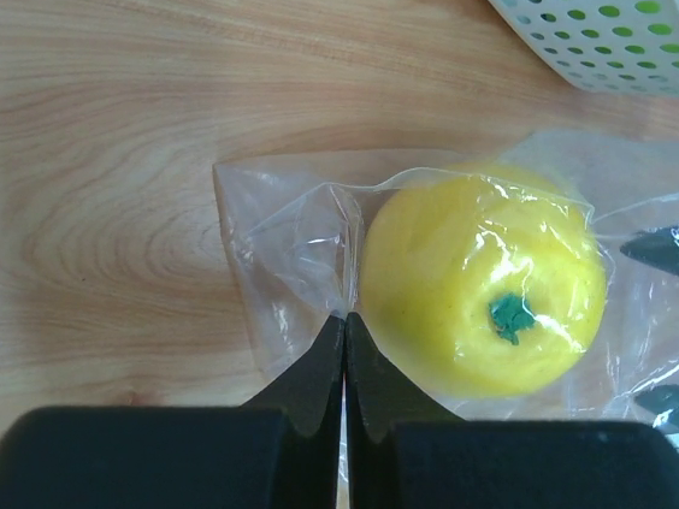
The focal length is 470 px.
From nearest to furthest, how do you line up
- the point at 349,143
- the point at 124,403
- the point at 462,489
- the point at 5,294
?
the point at 462,489
the point at 5,294
the point at 124,403
the point at 349,143

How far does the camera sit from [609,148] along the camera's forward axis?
0.888 ft

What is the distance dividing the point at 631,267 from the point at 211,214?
0.651 ft

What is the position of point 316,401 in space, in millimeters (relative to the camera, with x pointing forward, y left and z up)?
(82, 4, -26)

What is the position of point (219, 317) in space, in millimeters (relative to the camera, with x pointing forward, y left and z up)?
(152, 39, -20)

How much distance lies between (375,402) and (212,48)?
0.113 m

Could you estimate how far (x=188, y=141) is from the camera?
0.139m

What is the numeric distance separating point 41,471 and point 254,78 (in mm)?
136

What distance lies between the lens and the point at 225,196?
0.148 metres

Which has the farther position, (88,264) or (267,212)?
(267,212)

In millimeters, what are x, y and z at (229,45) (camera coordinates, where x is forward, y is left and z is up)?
(142, 33, 63)

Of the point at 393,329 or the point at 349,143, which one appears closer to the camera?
the point at 393,329

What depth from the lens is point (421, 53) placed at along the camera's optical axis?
184 mm

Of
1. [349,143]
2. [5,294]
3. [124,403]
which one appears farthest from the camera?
[349,143]

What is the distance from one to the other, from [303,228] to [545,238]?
2.99 inches

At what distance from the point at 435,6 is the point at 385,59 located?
1.33 inches

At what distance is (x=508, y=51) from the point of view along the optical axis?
8.38 inches

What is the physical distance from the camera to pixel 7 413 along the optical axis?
123 millimetres

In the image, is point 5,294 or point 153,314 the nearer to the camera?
point 5,294

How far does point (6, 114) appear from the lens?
114 mm

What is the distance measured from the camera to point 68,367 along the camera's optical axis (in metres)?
0.129

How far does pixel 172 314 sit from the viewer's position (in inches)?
5.66
